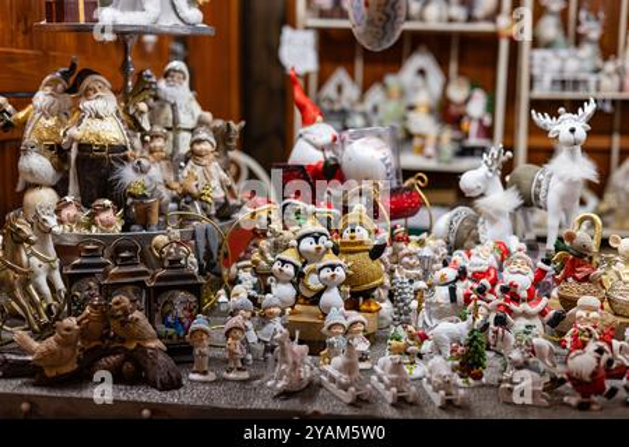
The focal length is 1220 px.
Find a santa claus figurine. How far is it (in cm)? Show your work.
Location: (312, 137)
Edges: (292, 69), (322, 178)
Apparent size = sqrt((322 - 292)**2 + (178 - 69)**2) = 113 px
Real size ~ 16.0 cm
Distance from the camera = focal length * real size / apparent size = 1220 * 16.0 / 113 = 172.7 cm
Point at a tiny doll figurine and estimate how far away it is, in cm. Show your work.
Location: (207, 173)
Edges: (197, 127), (214, 214)
Apparent size = sqrt((214 - 197)**2 + (214 - 127)**2) = 89 px
Real size ~ 11.6 cm
Distance from the camera = focal length * real size / apparent size = 1220 * 11.6 / 89 = 159.0 cm
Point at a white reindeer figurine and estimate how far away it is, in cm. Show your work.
Location: (558, 171)
Edges: (547, 249), (590, 99)
Apparent size = sqrt((590 - 547)**2 + (249 - 99)**2) = 156 px
Real size ~ 20.9 cm
Distance from the camera = focal length * real size / apparent size = 1220 * 20.9 / 156 = 163.4 cm
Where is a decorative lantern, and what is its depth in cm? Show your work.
Location: (174, 296)
Edges: (171, 354), (176, 240)
Apparent size = sqrt((176 - 171)**2 + (354 - 240)**2) = 114 px
Real size ~ 12.8 cm
Distance from the camera = focal length * real size / apparent size = 1220 * 12.8 / 114 = 137.0 cm
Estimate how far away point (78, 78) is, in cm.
154.9
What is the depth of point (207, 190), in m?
1.60
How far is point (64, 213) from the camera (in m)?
1.44
